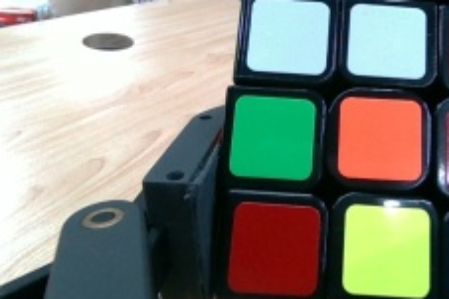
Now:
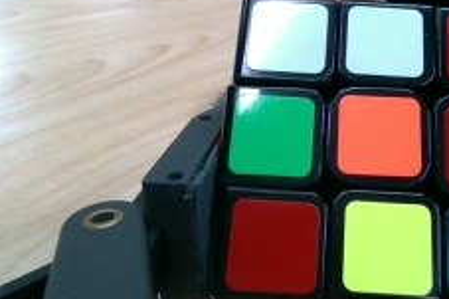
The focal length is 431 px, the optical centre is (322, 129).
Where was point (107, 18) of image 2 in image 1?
[101, 119]
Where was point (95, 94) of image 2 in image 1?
[102, 189]
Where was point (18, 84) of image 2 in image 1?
[32, 196]
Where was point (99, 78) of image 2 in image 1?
[103, 174]
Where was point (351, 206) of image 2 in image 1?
moved
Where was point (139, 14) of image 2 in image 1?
[128, 108]
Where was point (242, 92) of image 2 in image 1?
moved
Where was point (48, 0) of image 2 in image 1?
[46, 115]
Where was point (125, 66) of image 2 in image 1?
[124, 158]
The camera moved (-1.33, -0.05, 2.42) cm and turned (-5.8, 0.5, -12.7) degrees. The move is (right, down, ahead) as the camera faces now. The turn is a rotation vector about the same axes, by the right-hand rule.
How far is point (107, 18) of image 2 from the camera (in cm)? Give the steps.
In image 1: (101, 119)
Lens distortion: small
Without the rotation = (101, 119) rotated by (5.8, -0.5, 12.7) degrees = (106, 25)
Disparity in y = 25 - 18 = 7 px, too small to triangulate
Depth ≈ 29.9 cm
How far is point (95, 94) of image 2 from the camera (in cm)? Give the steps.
In image 1: (102, 189)
Lens distortion: small
Without the rotation = (102, 189) rotated by (5.8, -0.5, 12.7) degrees = (95, 95)
Disparity in y = 95 - 94 = 1 px, too small to triangulate
Depth ≈ 24.2 cm
